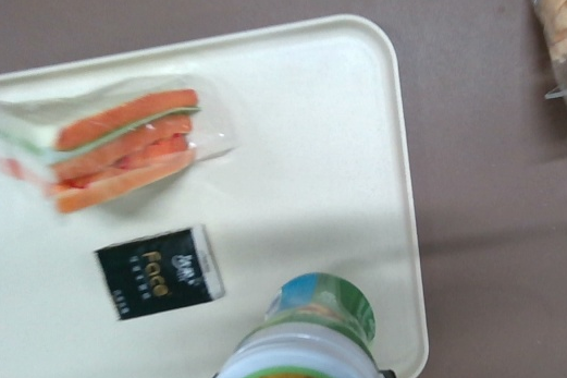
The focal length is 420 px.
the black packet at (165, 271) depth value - 28.5 cm
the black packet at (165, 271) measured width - 7.3 cm
